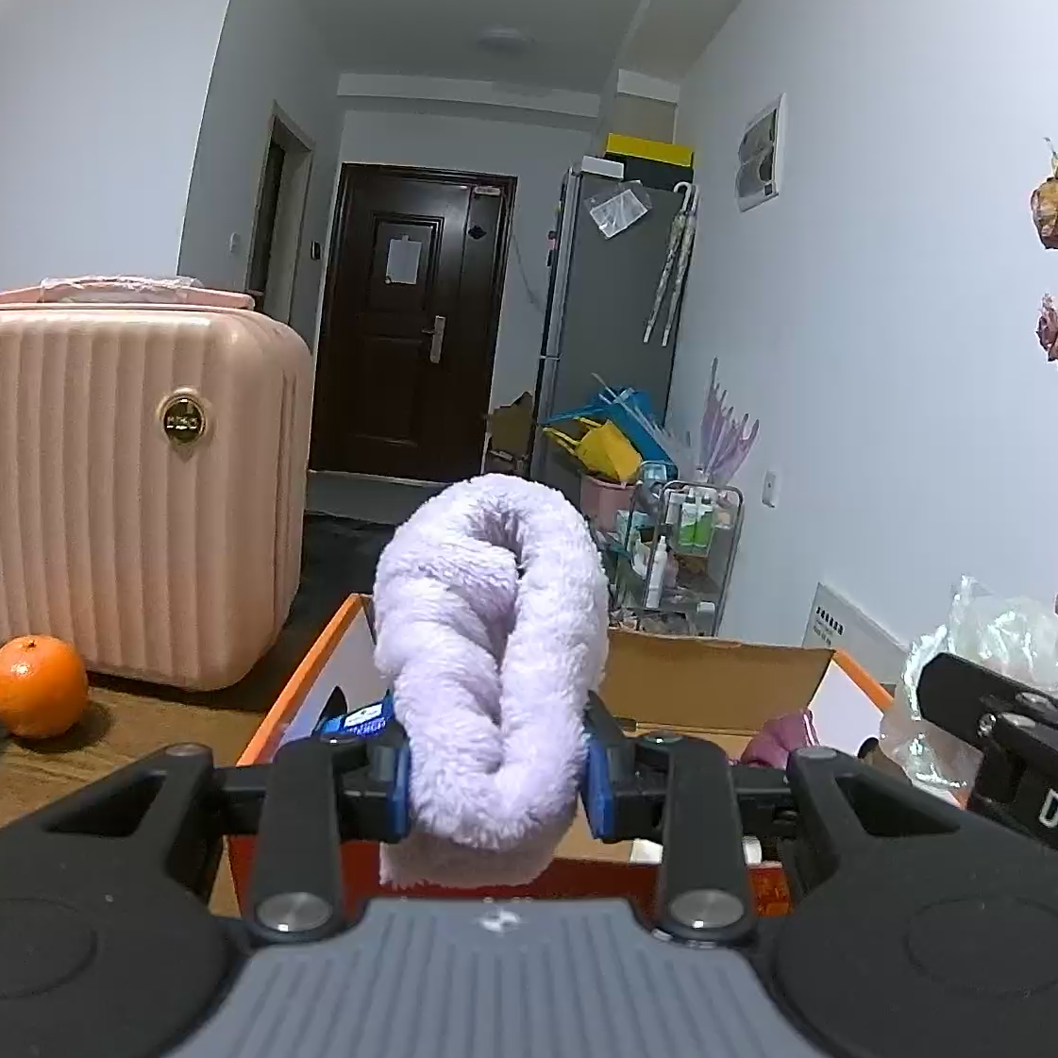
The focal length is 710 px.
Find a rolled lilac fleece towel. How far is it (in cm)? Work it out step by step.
Location: (494, 659)
Endpoints: (390, 683), (601, 679)
Apparent span = √((601 - 390)² + (683 - 679)²) = 211 px
Real span ≈ 4.2 cm
Distance = focal length · real span / apparent span = 710 · 4.2 / 211 = 14.1 cm
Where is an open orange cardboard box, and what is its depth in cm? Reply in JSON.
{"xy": [310, 687], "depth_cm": 32.5}
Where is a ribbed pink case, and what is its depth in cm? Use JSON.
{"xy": [92, 489], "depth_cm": 36.0}
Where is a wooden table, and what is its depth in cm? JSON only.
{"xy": [149, 715], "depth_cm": 38.0}
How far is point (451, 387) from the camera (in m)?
4.636
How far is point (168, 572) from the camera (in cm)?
37.6
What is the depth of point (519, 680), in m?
0.130
